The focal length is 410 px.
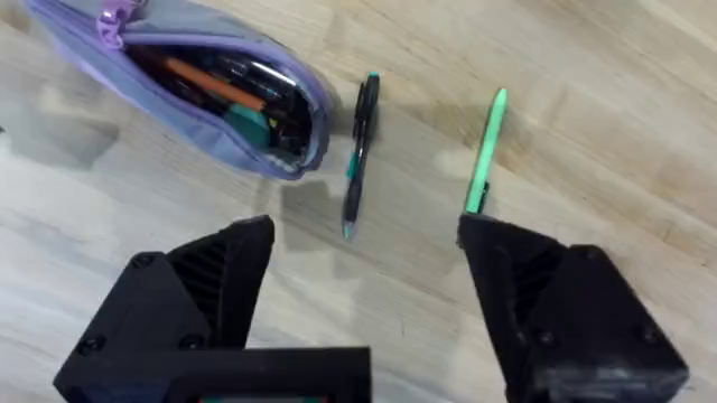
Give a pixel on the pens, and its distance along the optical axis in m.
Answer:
(359, 151), 0.355 m

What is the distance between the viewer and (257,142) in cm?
32.3

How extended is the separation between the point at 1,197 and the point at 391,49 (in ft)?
1.158

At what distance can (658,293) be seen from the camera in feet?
1.328

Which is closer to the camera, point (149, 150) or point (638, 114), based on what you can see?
point (149, 150)

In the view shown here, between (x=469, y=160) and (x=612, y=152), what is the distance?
13.5 cm

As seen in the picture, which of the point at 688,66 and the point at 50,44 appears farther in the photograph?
the point at 688,66

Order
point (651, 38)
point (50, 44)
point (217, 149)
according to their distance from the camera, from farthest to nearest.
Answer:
point (651, 38) > point (50, 44) > point (217, 149)

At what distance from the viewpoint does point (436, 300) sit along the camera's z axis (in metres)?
0.389

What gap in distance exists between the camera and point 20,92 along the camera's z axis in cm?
33.4

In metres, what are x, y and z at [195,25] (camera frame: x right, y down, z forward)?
(-0.111, -0.113, 0.271)

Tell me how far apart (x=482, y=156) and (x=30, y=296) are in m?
0.417

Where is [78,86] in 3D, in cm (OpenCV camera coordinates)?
(-23.4, -9.0, 33.6)

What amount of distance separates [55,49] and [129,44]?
0.448ft

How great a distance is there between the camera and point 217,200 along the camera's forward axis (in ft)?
1.178

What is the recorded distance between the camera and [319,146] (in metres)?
0.320

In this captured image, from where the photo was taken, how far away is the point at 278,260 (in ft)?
1.218

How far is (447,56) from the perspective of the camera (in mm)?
354
